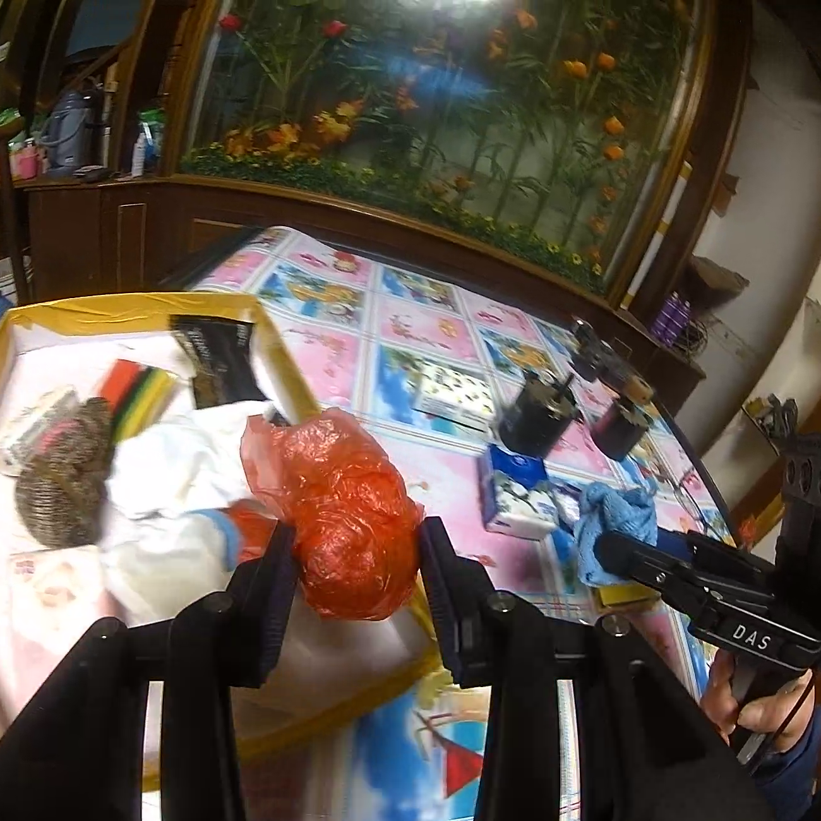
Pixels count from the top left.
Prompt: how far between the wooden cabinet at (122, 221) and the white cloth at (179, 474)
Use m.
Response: ~1.420 m

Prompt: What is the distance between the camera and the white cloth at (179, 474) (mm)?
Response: ~188 mm

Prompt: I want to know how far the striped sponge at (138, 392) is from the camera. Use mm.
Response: ~232 mm

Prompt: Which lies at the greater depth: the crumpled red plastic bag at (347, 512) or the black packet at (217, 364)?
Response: the black packet

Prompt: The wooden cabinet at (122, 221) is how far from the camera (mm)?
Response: ~1087 mm

